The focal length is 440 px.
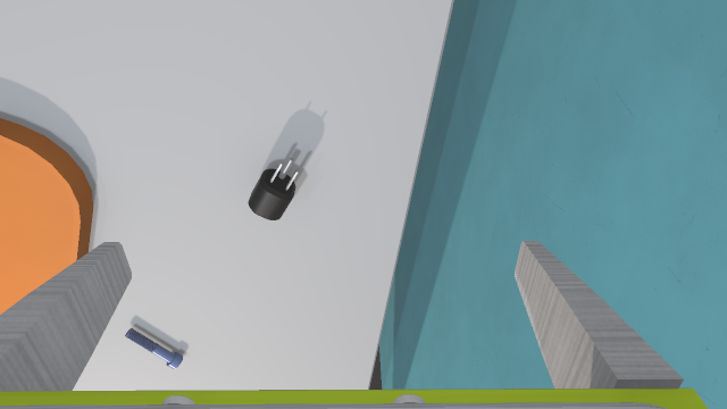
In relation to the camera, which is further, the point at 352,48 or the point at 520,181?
the point at 520,181

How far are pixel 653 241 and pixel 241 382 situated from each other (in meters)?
0.439

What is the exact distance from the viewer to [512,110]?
1.195ft

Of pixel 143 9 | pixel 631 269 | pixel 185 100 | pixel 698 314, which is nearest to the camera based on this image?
pixel 698 314

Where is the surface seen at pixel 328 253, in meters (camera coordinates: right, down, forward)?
(-0.031, 0.045, 0.396)

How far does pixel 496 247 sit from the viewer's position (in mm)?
370

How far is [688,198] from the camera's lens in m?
0.179

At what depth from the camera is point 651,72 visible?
207 millimetres

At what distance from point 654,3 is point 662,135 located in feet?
0.218

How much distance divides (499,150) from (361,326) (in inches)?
8.64

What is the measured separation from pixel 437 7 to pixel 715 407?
25.3 centimetres

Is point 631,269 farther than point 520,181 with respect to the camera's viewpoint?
No

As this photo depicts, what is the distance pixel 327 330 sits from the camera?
0.449m

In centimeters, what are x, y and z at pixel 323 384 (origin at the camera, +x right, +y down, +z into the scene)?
(-4.6, 20.4, 49.7)

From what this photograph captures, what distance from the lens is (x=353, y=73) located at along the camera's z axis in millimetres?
309

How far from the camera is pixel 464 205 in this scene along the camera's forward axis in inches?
18.45

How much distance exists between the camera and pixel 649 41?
0.211 metres
